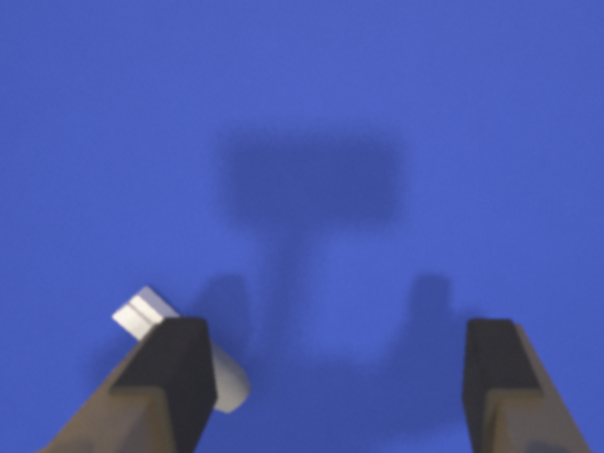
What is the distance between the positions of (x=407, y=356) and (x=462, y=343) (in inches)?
0.76

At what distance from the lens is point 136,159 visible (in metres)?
0.16

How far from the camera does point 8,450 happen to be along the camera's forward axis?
0.691ft

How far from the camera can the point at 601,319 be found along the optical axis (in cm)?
16.2

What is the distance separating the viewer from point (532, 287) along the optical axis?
0.528 ft

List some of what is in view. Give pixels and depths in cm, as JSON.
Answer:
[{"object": "plug", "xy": [226, 365], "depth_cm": 17.4}]

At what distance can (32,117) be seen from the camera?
162mm

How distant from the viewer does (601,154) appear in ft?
0.47

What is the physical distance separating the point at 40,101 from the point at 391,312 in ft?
0.40

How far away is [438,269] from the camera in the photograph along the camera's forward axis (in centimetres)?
16.3

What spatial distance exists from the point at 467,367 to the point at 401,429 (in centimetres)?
9.9

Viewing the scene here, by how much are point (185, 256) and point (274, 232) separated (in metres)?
0.03

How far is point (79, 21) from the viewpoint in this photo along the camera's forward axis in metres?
0.15

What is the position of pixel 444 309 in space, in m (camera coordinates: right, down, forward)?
(0.048, 0.028, 0.168)

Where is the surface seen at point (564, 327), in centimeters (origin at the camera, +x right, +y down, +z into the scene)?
(8.9, 3.4, 16.5)
